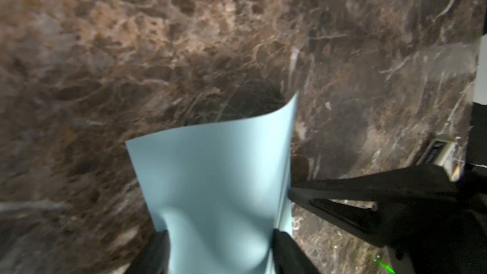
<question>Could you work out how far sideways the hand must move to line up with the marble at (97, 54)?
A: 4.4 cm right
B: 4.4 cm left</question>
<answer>B</answer>
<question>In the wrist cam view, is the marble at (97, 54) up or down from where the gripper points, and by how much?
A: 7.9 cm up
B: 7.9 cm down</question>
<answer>A</answer>
